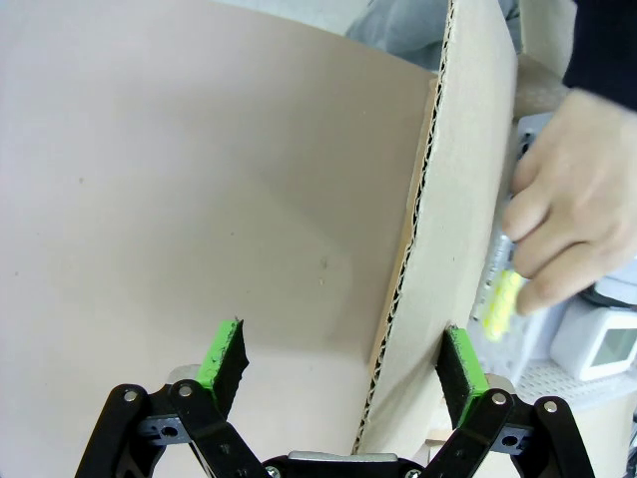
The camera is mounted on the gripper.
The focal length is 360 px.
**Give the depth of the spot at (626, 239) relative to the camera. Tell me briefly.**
About 14.1 centimeters.

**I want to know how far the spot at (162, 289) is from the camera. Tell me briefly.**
25.0 centimeters from the camera.

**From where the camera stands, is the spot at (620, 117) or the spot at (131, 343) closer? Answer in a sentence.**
The spot at (620, 117) is nearer.

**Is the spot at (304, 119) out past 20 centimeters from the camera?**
yes

